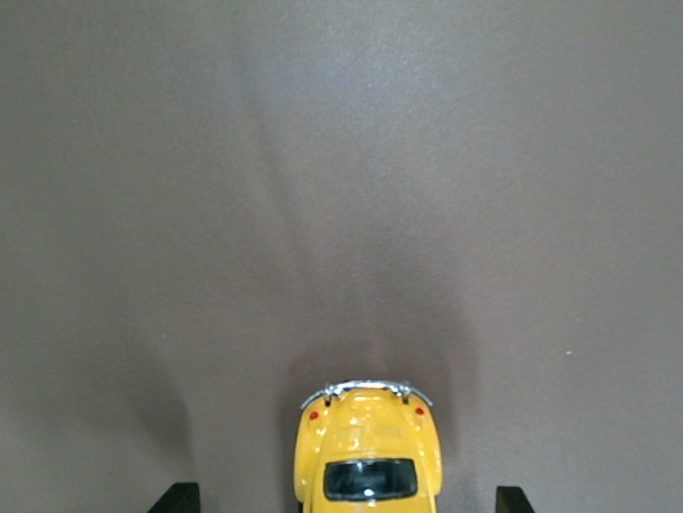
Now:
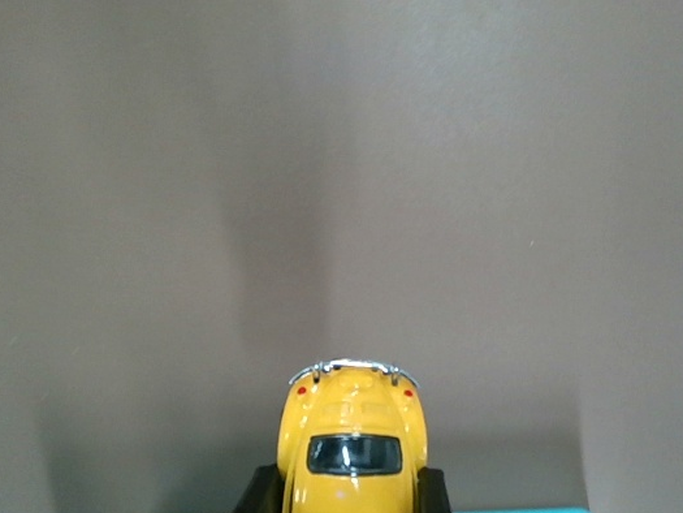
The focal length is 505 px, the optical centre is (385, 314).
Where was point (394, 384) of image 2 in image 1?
moved
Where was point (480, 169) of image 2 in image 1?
[467, 253]
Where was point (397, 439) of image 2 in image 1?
moved
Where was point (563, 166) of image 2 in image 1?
[602, 224]
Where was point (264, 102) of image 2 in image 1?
[78, 198]
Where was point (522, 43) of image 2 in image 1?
[501, 38]
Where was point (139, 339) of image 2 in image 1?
out of view
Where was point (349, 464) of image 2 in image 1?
moved
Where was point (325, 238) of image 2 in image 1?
[224, 410]
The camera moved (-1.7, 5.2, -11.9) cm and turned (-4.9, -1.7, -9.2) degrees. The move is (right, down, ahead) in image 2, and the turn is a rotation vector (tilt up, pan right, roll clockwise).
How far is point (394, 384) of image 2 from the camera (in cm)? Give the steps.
Match in image 1: it moved, so can't triangulate
Estimated depth ≈ 15.9 cm
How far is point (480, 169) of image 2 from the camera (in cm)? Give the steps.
Match in image 1: (467, 253)
Lens distortion: small
Without the rotation = (467, 253) rotated by (4.9, 1.7, 9.2) degrees = (496, 224)
Shift in y = 224 - 169 = 55 px
Pixels from centre = 224 - 314 = -90 px
Depth = (focal length * move down - pixels from centre * move ahead) / shift = (505 * 5.2 - (-90) * (-11.9)) / 55 = (2626 - 1071) / 55 = 1555 / 55 = 28.3 cm
